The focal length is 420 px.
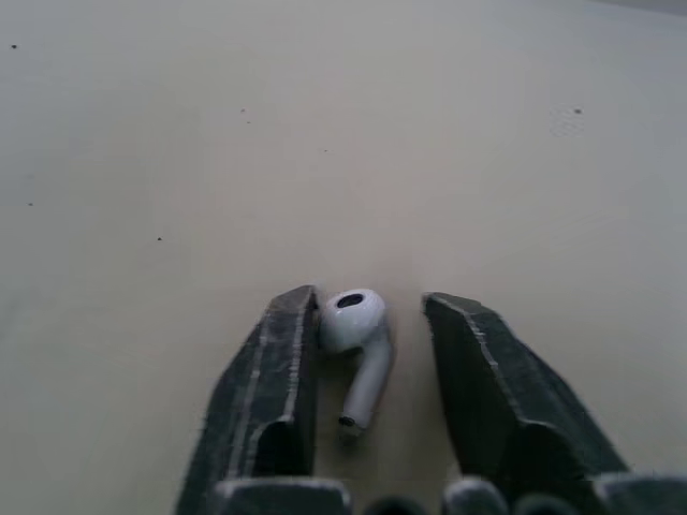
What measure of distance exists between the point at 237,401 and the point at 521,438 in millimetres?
42

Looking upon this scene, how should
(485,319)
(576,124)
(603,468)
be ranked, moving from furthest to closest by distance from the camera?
(576,124), (485,319), (603,468)

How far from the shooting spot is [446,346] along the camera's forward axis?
84 millimetres

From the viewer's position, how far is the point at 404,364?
0.098 metres

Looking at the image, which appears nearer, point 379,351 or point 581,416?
point 581,416

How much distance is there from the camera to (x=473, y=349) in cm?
7.3

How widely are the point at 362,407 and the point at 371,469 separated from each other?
13 millimetres

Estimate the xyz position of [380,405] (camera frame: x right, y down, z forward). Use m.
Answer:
(0.008, 0.032, 0.093)

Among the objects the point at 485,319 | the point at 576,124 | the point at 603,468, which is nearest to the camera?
the point at 603,468

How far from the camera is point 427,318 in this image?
0.101m

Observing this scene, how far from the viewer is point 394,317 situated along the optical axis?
0.103m

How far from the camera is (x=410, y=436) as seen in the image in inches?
3.57

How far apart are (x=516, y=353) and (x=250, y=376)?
44mm

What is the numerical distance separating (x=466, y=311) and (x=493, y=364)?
1.4cm

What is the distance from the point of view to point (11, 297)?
0.102 meters

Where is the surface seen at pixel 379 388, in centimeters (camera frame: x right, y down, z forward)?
(0.7, 2.8, 9.1)

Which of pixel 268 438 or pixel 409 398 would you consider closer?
pixel 268 438

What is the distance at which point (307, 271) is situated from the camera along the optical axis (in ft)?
0.354

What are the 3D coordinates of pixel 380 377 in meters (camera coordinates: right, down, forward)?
(0.008, 0.026, 0.092)

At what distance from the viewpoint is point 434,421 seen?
0.092 meters

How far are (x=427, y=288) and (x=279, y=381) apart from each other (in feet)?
0.178

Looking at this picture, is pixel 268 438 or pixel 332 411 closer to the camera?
pixel 268 438

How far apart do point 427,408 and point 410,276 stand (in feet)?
0.107
